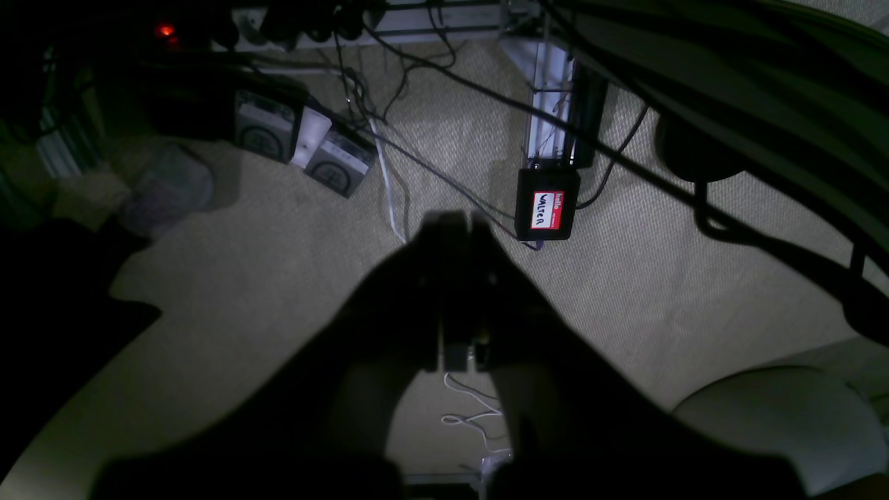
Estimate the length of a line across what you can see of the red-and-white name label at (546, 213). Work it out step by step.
Real span ≈ 6.8 cm
Edges: (545, 229), (549, 191)
Span in pixels = √((549 - 545)² + (229 - 191)²) = 38 px
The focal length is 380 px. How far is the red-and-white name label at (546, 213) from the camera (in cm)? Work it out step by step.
Depth = focal length · real span / span in pixels = 380 · 6.8 / 38 = 68.0 cm
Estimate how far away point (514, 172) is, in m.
0.649
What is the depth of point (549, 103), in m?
0.537
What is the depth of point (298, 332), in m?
0.891
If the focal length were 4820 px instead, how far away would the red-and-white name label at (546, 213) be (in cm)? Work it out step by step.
Depth = focal length · real span / span in pixels = 4820 · 6.8 / 38 = 862.5 cm
